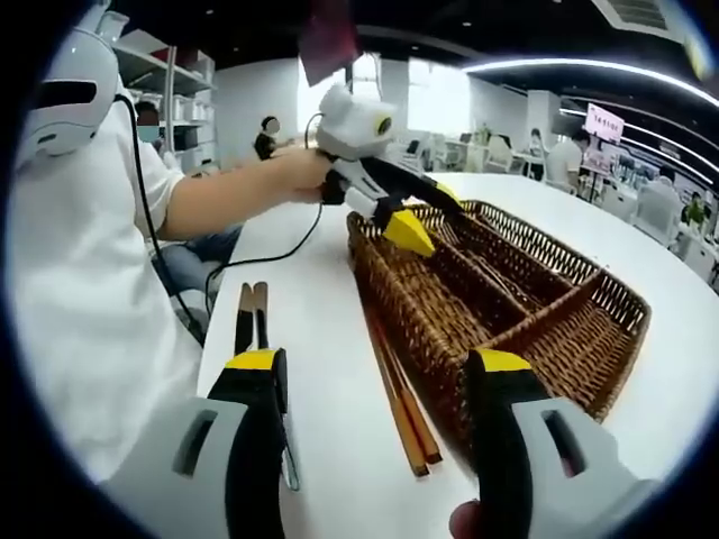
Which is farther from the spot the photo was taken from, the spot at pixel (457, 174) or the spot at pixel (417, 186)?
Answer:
The spot at pixel (457, 174) sits farther back.
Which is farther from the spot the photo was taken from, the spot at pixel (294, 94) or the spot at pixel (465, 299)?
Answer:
The spot at pixel (294, 94) sits farther back.
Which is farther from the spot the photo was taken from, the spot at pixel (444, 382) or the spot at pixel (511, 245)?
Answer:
The spot at pixel (511, 245) sits farther back.
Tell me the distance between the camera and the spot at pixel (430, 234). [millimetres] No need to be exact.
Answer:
Around 307 mm.
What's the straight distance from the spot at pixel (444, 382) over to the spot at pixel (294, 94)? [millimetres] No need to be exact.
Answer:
3810 mm or so.
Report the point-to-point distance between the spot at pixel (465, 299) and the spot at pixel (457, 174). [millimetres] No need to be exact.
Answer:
They're about 751 mm apart.
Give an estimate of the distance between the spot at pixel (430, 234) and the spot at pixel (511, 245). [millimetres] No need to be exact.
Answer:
Estimated: 110 mm.
